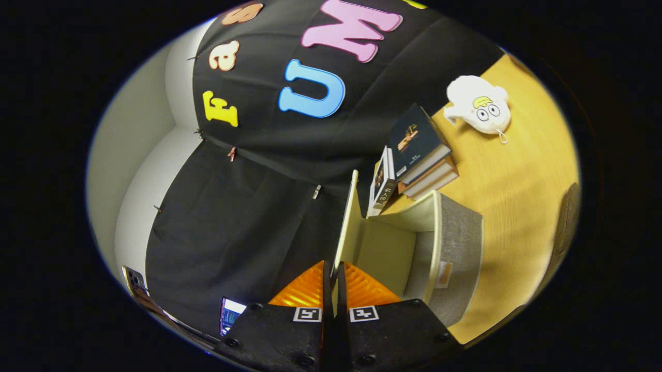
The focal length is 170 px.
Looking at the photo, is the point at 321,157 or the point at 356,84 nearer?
the point at 356,84

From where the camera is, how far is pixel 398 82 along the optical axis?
49.3 centimetres

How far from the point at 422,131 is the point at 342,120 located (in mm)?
476

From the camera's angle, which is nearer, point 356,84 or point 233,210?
point 356,84

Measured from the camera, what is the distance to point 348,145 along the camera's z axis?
89.0cm

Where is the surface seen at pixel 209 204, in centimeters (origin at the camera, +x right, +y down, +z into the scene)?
(-89.6, 9.9, 96.3)

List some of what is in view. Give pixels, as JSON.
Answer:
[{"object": "storage box", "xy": [457, 248]}, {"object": "white plush toy", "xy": [478, 106]}, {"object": "wooden table", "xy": [516, 190]}]

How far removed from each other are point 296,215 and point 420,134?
941 mm

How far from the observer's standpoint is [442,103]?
0.491 meters

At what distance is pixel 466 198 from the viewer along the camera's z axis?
0.307 metres

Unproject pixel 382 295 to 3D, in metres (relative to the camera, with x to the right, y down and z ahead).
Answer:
(0.028, 0.070, 0.080)

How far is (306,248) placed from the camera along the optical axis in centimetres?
102.1

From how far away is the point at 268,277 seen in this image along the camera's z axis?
0.859 meters

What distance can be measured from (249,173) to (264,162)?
152 mm

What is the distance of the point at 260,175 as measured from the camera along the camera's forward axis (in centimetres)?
117.8

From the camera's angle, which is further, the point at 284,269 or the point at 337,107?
the point at 284,269

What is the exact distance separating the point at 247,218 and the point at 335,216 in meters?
0.608

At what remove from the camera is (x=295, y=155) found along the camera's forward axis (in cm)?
108.6
